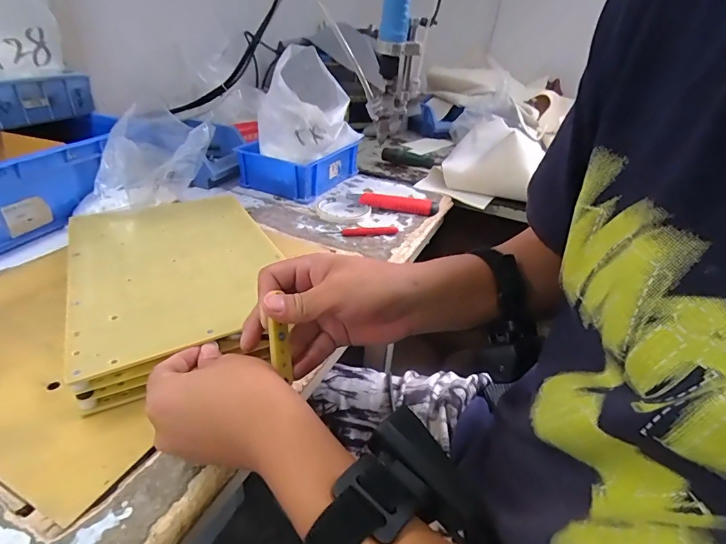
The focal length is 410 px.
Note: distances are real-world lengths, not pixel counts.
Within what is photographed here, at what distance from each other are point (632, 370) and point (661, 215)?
0.253 ft

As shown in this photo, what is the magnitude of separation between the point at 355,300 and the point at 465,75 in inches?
41.07

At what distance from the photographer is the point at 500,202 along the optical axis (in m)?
0.74

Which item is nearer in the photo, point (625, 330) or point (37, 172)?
point (625, 330)

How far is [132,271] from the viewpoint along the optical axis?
403 mm

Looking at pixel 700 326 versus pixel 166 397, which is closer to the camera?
pixel 700 326

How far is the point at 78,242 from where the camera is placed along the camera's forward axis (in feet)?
1.46

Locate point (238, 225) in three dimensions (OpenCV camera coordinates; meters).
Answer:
(-0.156, -0.058, 0.512)

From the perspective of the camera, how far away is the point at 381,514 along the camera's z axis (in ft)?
0.61

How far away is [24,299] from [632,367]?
1.706 feet

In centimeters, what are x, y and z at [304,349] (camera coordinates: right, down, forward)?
(-4.5, 5.8, 31.1)

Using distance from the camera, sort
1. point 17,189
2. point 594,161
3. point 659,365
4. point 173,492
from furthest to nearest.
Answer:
point 17,189, point 173,492, point 594,161, point 659,365

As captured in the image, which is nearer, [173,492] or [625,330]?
[625,330]

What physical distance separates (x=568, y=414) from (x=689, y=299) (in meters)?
0.08

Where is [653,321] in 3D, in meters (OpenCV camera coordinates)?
(0.134, 0.023, 0.189)

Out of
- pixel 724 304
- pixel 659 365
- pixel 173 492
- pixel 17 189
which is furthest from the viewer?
pixel 17 189

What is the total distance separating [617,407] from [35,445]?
35.7 cm

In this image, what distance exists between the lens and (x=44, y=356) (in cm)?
34.8

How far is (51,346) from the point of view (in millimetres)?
355

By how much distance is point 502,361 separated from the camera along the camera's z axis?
0.32 meters

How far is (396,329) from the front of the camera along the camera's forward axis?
1.022 ft

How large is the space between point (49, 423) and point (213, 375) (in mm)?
147

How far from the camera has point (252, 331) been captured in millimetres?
293
